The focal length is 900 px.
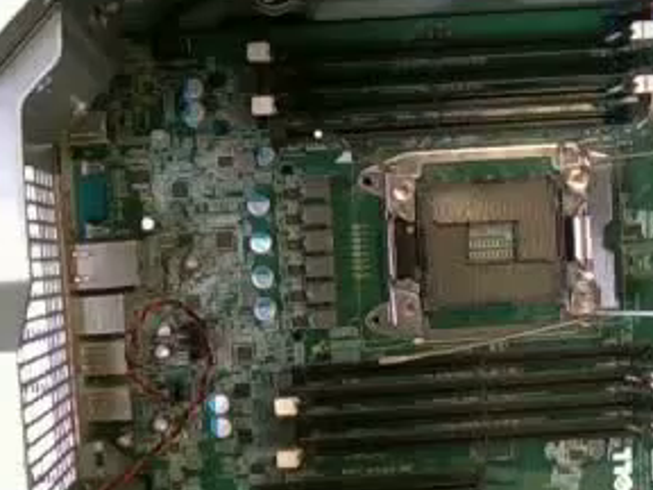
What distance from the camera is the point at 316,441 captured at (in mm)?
355

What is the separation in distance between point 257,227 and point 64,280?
0.080 meters

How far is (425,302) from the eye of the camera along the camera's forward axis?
359 millimetres

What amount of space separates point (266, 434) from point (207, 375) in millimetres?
34

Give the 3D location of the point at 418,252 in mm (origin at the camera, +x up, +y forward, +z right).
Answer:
(-4, 359, 36)

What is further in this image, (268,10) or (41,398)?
(268,10)

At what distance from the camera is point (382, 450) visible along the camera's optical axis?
36.0 centimetres

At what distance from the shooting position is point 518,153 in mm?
366

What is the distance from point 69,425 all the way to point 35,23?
0.490ft

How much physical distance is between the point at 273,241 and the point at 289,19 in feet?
0.290

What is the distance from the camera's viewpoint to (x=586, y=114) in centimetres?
36.8

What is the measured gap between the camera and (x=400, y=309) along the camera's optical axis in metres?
0.357

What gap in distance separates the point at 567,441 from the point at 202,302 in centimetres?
15.9

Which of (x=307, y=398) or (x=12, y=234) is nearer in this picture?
(x=12, y=234)

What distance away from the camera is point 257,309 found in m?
0.354

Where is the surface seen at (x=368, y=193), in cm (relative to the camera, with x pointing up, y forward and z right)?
(2.0, 36.2, 1.6)

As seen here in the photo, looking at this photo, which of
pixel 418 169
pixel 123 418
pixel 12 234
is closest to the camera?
pixel 12 234

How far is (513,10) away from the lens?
366 mm

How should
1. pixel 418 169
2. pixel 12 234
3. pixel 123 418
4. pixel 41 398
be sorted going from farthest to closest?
pixel 418 169
pixel 123 418
pixel 41 398
pixel 12 234

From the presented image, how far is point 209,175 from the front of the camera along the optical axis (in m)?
0.358

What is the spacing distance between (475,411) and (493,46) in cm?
14.6

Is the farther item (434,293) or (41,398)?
(434,293)

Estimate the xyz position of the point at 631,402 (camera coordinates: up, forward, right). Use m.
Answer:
(-0.064, 0.364, 0.123)
